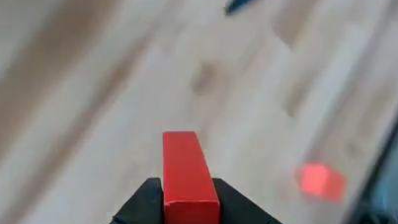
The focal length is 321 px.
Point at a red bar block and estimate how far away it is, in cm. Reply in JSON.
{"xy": [190, 205], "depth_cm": 8.2}
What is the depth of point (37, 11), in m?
0.28
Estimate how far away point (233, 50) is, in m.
0.34
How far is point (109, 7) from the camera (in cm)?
29.7
